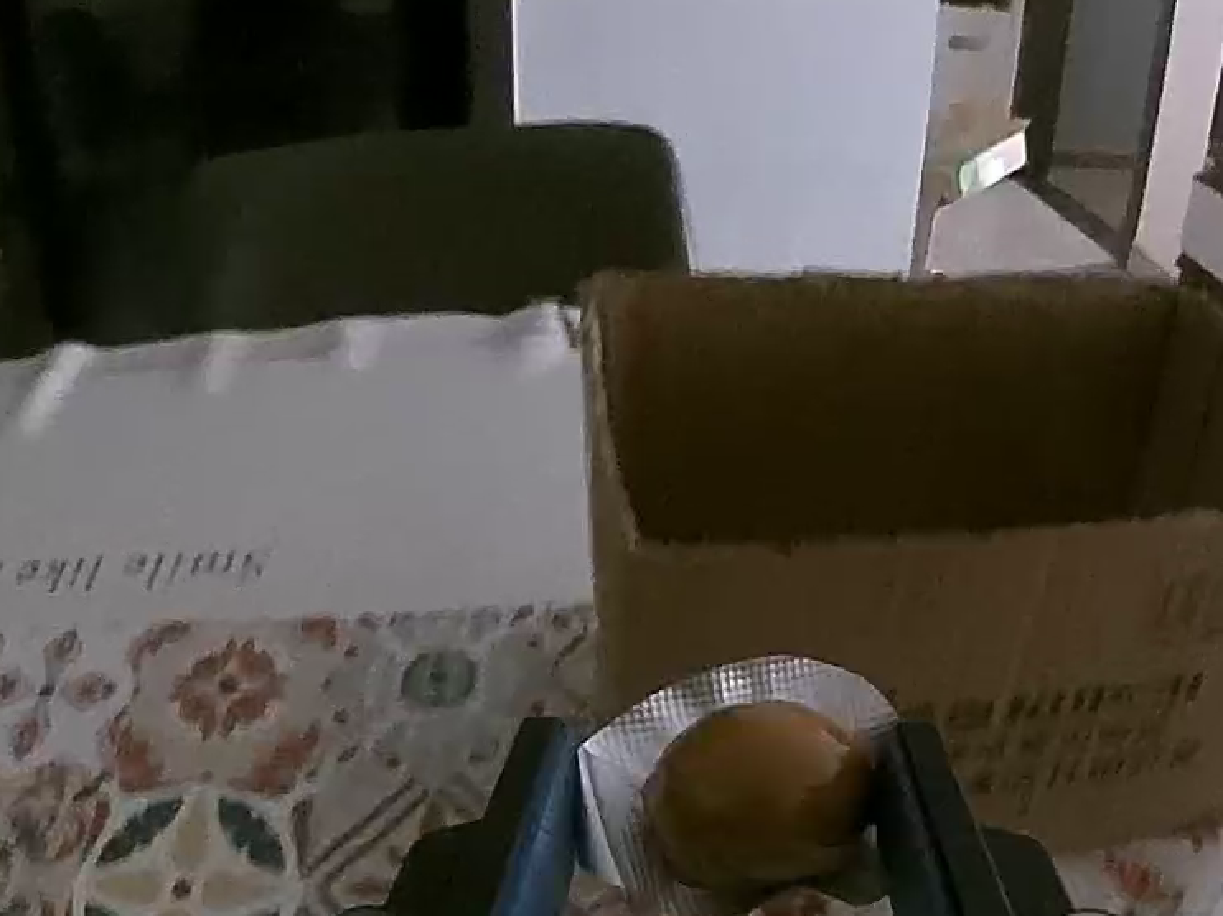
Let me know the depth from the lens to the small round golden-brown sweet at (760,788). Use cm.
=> Depth: 11.0 cm.
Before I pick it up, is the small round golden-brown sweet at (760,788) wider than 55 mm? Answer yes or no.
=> no
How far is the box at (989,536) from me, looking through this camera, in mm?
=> It's 223 mm away.
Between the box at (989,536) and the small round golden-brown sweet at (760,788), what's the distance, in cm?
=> About 12.8 cm apart.
